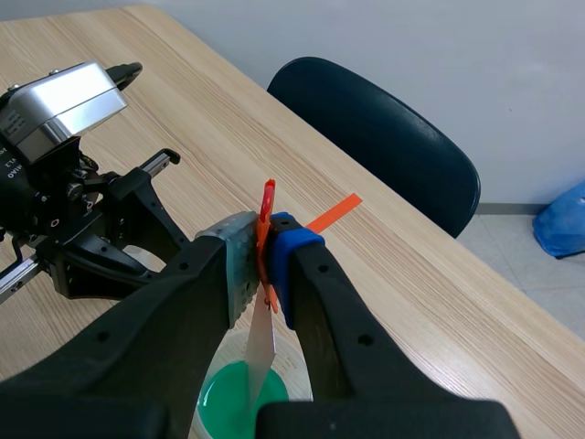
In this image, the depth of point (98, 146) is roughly 19.5 in.
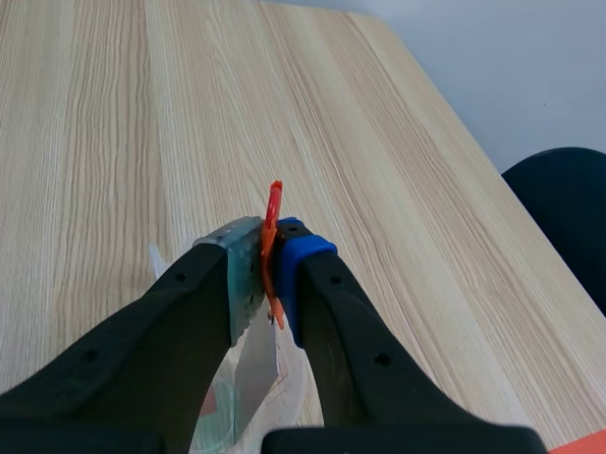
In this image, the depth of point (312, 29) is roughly 23.1 in.
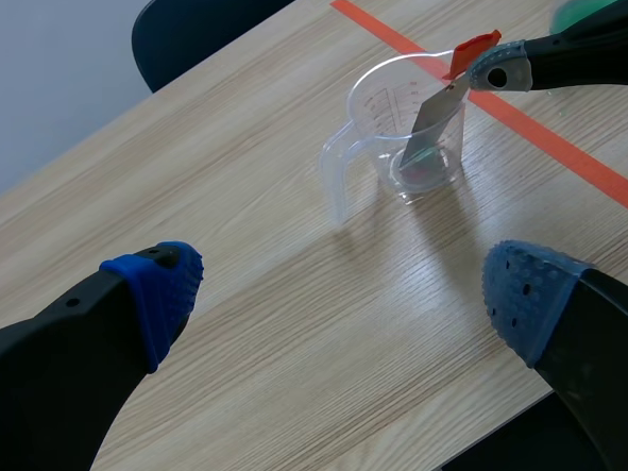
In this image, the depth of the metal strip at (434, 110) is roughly 10.9 in.
